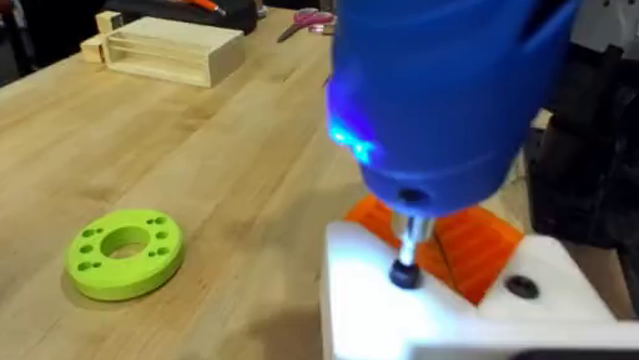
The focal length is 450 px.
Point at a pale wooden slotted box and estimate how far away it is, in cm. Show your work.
Location: (176, 51)
Edges: (105, 39), (242, 62)
Size in the image = sqrt((242 - 105)**2 + (62 - 39)**2) = 139 px
Physical size ~ 21.0 cm
Depth = focal length * physical size / size in the image = 450 * 21.0 / 139 = 68.0 cm
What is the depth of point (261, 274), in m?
0.37
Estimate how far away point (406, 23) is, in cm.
8.9
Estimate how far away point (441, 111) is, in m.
0.10
